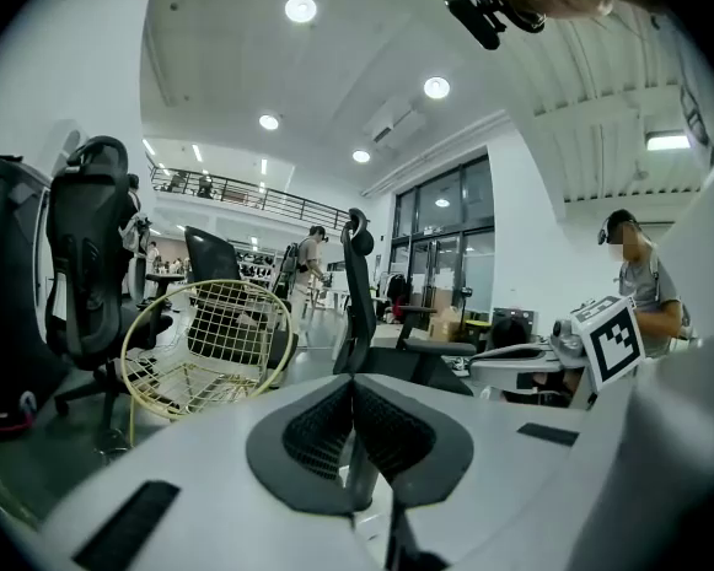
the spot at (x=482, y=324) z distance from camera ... 9.3 ft.
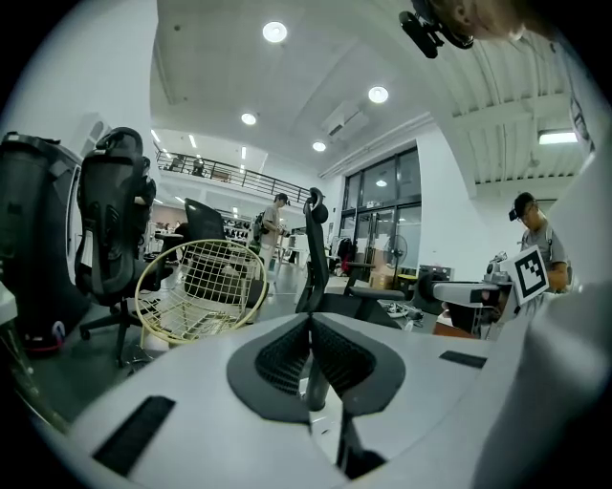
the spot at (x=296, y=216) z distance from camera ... 19.8 ft.
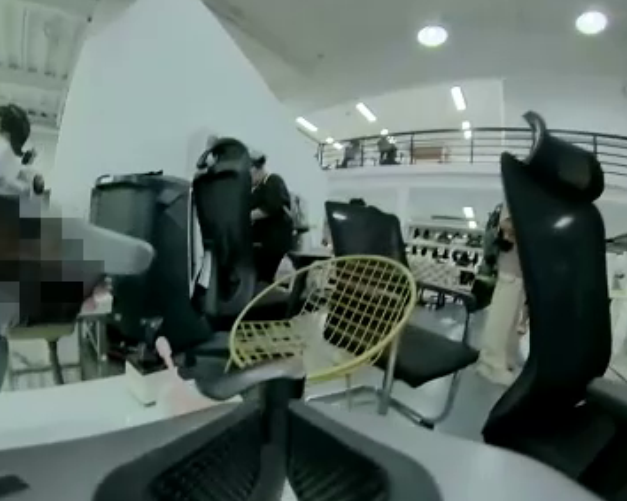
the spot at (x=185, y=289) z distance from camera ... 4.7 ft.
